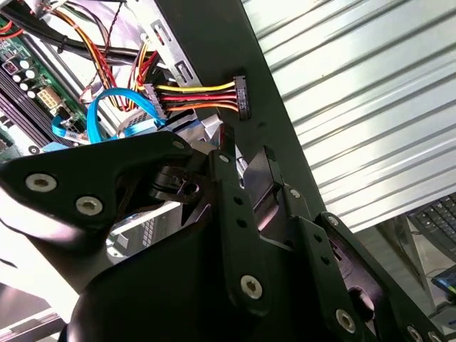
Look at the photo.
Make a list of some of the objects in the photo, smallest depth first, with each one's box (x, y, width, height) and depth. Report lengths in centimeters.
blue ribbon cable: [87, 88, 78, 55]; 15.3 cm
green circuit board: [0, 37, 86, 85]; 27.1 cm
corrugated metal panel: [244, 0, 212, 231]; 35.3 cm

